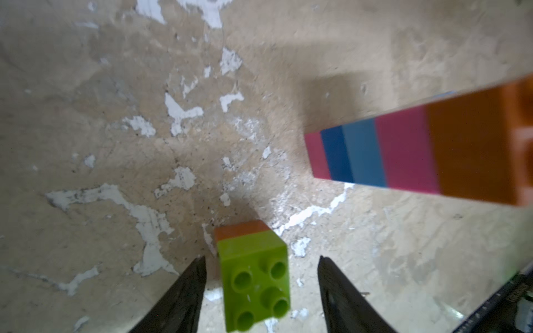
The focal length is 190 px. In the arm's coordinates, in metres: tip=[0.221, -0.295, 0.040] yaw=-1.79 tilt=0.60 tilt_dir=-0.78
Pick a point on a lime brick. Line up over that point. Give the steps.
Lime brick: at (254, 261)
Going straight down, the gripper lands at: (264, 269)
Gap right in the image: about -0.008 m
Gap up in the image: about 0.008 m
Image right, in the arm's axes = (cos(yaw), sin(yaw)) = (cos(-1.79), sin(-1.79)) = (-0.217, -0.976)
Image up, in the arm's axes = (-sin(yaw), cos(yaw)) = (0.976, -0.217)
Move = gap right * image right + gap up * image up = -0.008 * (-0.217, -0.976) + 0.008 * (0.976, -0.217) = (0.010, 0.006) m
Goal = tip + move = (0.221, -0.295) + (0.010, 0.006) = (0.231, -0.289) m
Distance to move = sqrt(0.010^2 + 0.006^2) = 0.012 m
Lined up before moving (within 0.02 m)? 0.012 < 0.02, so yes
